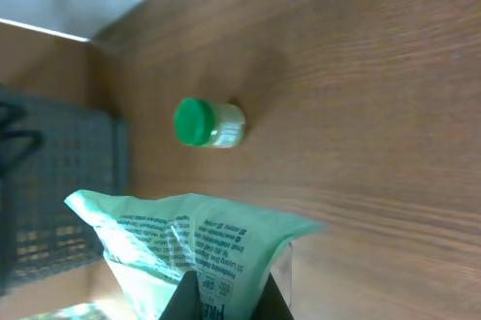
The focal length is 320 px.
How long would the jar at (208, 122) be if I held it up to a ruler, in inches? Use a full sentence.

End to end, the jar at (208, 122) spans about 4 inches.

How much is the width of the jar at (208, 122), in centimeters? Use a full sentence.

The span of the jar at (208, 122) from edge to edge is 6 centimeters.

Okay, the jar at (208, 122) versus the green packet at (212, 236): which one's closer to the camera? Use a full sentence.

Looking at the jar at (208, 122) and the green packet at (212, 236), the camera sits closer to the green packet.

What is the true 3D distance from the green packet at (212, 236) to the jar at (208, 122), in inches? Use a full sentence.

The segment joining the green packet at (212, 236) and the jar at (208, 122) has a length of 13 inches.

